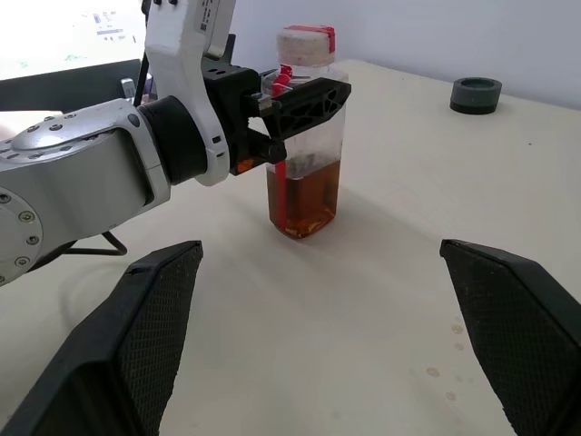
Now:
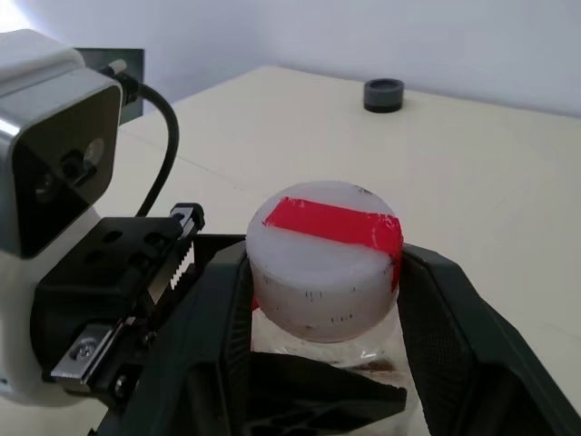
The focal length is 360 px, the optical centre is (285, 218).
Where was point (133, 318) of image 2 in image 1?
moved
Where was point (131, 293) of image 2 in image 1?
moved
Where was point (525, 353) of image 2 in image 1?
on the gripper
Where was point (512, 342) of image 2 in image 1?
on the gripper
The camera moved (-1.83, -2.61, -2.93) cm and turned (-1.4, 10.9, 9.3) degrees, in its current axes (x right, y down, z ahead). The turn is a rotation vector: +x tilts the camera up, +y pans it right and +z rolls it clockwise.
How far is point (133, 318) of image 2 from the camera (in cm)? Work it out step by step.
In image 1: it moved, so can't triangulate
Depth by eye: about 10.8 cm
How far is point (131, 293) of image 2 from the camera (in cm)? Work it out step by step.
In image 1: it moved, so can't triangulate
Depth by eye: about 10.7 cm
